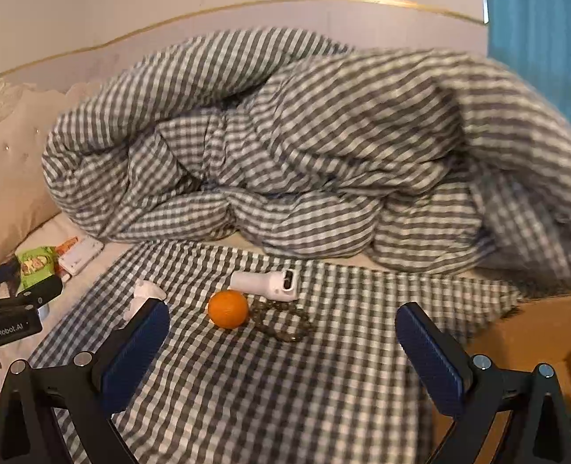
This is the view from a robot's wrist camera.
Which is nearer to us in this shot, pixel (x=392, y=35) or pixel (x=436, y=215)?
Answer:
pixel (x=436, y=215)
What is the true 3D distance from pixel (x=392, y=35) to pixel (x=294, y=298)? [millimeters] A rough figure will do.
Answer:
1130 millimetres
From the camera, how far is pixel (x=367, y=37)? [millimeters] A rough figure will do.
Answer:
905 millimetres
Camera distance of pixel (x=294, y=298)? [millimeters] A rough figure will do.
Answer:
378 millimetres
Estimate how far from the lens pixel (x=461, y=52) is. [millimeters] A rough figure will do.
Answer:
232 millimetres
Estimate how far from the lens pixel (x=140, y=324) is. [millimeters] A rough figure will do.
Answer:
86 millimetres
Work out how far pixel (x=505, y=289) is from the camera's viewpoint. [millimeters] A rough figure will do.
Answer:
333 millimetres
